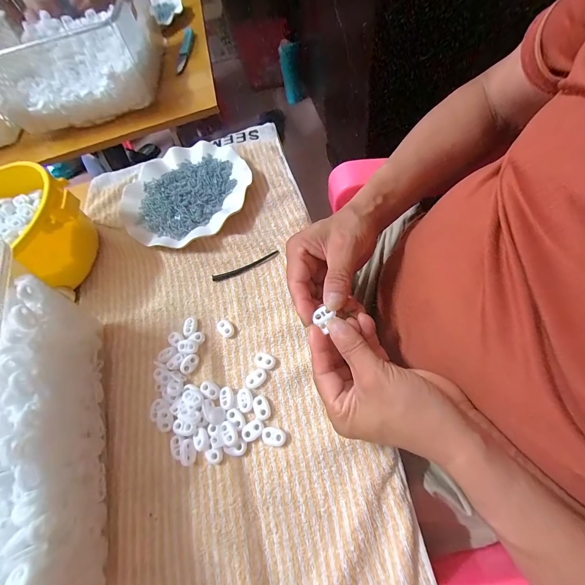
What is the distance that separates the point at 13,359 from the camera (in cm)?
23.2

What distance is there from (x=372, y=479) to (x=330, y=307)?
147 millimetres

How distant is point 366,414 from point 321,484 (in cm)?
9.1

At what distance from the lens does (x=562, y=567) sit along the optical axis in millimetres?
170

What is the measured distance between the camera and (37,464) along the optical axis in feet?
0.711

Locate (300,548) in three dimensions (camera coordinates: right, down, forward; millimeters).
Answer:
(6, 208, 238)

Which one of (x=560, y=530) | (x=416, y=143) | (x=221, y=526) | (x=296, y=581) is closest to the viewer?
(x=560, y=530)

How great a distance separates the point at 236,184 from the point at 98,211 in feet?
0.751

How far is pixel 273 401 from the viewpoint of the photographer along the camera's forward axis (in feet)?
0.956

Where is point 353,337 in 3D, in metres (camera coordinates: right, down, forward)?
(0.050, 0.037, 0.240)

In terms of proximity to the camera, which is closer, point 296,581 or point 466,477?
point 466,477

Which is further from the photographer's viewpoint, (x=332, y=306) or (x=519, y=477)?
(x=332, y=306)

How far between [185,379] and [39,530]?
144mm

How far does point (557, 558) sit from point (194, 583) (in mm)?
259

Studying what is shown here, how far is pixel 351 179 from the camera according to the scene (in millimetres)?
402

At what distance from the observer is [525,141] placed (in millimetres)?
224

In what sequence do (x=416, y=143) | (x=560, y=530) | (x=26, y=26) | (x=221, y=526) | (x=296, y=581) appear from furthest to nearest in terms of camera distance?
(x=26, y=26), (x=416, y=143), (x=221, y=526), (x=296, y=581), (x=560, y=530)

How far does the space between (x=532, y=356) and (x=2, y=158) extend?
0.938 metres

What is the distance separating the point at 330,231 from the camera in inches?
10.98

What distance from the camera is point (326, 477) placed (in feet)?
0.839

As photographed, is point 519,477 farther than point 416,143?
No

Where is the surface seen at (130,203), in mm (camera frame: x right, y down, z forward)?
(-230, -127, 418)

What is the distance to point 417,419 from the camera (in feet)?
0.656
